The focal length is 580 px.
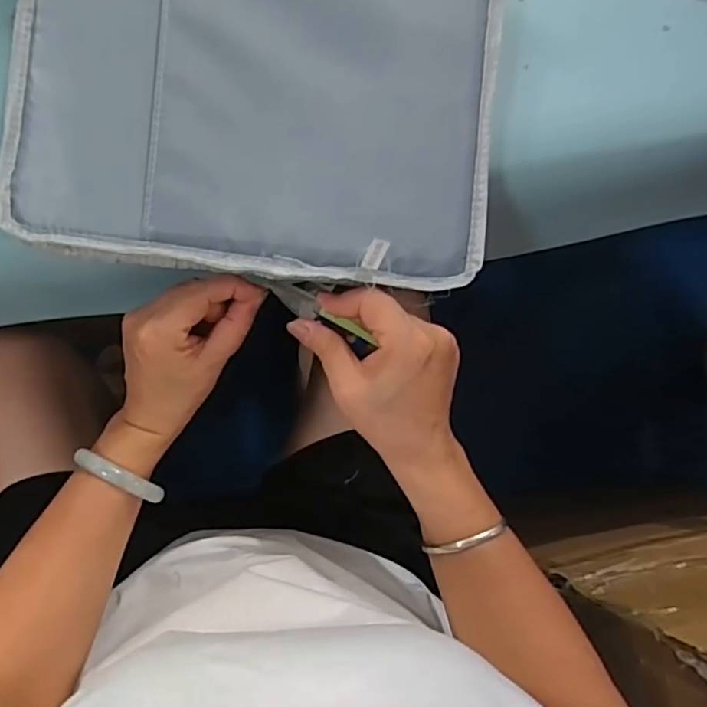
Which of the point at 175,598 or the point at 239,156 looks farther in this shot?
the point at 175,598

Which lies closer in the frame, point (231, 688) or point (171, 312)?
point (231, 688)

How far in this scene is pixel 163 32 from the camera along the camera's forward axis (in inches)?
13.36

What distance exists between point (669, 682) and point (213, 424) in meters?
0.701

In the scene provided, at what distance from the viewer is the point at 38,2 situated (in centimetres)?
32.9

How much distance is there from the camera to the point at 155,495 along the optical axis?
14.95 inches

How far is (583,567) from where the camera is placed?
23.99 inches

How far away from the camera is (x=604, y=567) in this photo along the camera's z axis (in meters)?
0.603

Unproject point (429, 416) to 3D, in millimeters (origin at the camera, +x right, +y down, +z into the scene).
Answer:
(43, 39, 362)

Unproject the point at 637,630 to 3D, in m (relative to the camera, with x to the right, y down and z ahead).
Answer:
(0.214, 0.216, 0.481)

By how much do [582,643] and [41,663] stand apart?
33.2 cm

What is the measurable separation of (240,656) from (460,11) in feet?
1.255

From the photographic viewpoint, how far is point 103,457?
0.361 m

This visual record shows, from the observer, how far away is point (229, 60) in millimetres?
344

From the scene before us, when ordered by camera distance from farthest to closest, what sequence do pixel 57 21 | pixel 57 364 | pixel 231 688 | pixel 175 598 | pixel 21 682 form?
pixel 57 364 > pixel 175 598 > pixel 57 21 > pixel 21 682 > pixel 231 688

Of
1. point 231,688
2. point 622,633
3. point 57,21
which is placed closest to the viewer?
point 231,688

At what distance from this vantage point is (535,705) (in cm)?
25.1

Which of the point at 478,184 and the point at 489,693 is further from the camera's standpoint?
the point at 478,184

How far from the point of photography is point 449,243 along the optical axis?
0.372 metres

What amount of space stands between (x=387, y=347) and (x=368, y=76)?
16.5cm

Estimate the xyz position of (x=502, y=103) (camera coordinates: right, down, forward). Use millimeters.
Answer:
(91, -161, 404)

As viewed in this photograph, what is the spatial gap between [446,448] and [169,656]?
0.208 m
